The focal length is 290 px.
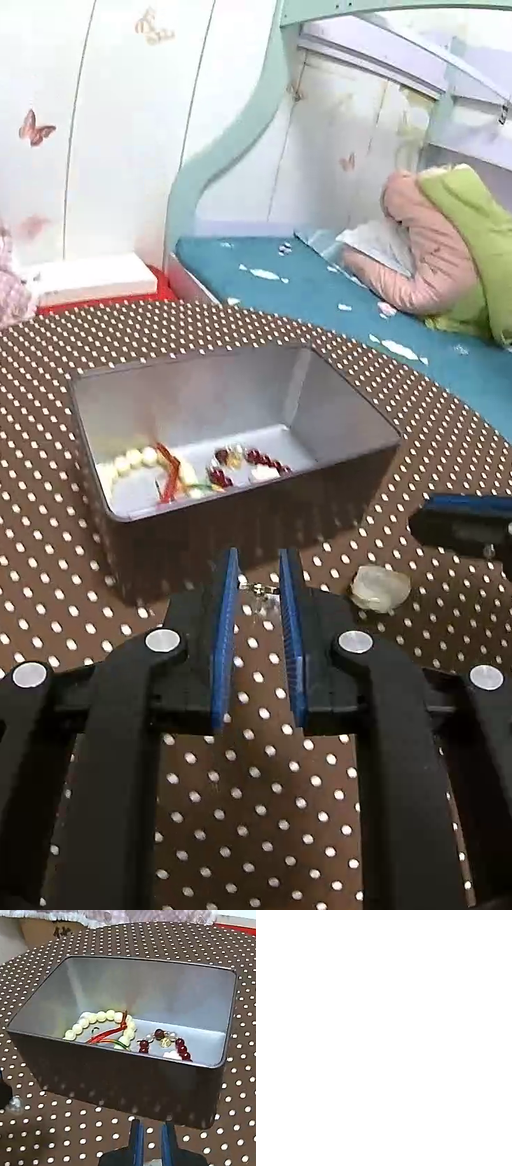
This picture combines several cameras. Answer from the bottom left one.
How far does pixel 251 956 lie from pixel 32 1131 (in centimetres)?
31.1

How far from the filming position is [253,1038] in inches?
9.21

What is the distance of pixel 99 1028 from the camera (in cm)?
26.5

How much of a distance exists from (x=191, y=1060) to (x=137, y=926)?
0.910 feet

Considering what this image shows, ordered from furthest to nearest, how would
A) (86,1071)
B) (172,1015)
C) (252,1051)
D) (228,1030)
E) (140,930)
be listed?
1. (140,930)
2. (172,1015)
3. (252,1051)
4. (86,1071)
5. (228,1030)

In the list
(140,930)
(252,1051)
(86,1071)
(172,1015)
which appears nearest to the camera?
(86,1071)

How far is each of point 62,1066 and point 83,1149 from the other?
0.059m

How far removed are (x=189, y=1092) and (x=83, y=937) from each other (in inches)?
13.27

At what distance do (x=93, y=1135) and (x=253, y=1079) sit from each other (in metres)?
0.128

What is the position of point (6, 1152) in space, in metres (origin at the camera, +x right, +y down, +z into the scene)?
(-0.093, 0.084, 0.192)

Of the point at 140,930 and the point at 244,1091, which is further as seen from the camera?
the point at 140,930

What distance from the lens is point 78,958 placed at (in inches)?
9.28

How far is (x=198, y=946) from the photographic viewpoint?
355 millimetres

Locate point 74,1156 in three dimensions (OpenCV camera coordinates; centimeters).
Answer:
(-3.8, 8.1, 18.4)

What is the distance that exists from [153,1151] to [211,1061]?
0.086 meters

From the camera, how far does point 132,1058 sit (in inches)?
6.01

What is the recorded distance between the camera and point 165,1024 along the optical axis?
10.01 inches

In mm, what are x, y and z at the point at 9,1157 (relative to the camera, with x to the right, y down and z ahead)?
(-89, 87, 188)

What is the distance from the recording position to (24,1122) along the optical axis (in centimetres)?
21.1

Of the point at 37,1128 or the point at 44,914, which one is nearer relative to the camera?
the point at 37,1128

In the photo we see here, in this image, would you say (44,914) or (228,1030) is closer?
(228,1030)

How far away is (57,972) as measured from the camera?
0.759 ft

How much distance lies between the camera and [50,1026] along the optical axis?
0.231 metres
